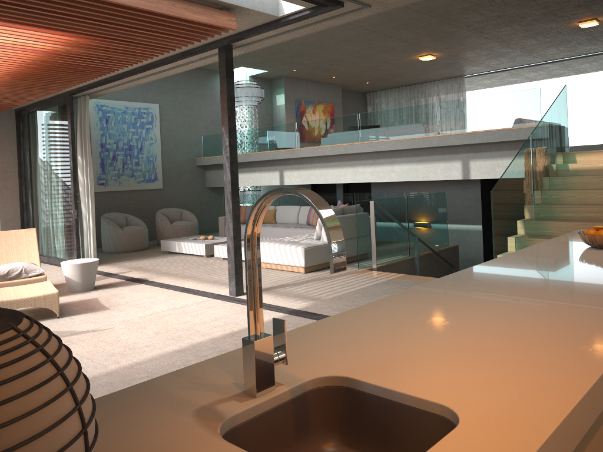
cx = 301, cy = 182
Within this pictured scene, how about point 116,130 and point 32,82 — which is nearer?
point 32,82

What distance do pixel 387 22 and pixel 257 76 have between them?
5.67m

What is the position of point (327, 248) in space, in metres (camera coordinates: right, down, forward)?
(0.38, 0.97, 7.60)

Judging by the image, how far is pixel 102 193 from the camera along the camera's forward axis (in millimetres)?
11554

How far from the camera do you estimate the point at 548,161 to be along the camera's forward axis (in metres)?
7.19

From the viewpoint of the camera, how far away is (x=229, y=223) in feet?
19.9

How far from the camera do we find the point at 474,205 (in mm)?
10352

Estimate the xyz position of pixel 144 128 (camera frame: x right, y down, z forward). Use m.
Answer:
(-3.72, -1.27, 12.33)

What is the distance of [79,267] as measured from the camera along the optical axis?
22.1ft

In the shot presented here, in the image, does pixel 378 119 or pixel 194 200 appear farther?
pixel 194 200

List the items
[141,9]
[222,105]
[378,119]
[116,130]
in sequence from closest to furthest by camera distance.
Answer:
[141,9], [222,105], [378,119], [116,130]

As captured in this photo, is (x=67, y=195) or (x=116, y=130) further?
(x=116, y=130)

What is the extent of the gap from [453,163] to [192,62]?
183 inches

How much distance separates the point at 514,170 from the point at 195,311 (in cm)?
408

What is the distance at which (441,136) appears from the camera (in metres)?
8.65

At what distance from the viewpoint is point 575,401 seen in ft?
3.33

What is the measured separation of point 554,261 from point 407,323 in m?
1.30

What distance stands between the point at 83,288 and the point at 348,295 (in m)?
3.50

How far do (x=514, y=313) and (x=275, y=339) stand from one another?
87 centimetres

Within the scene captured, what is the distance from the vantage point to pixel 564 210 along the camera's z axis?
21.3 feet

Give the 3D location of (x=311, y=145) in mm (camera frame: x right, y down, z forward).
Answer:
(204, -783, 10923)

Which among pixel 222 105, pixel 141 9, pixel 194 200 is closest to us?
pixel 141 9

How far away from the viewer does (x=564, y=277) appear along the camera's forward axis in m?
2.14
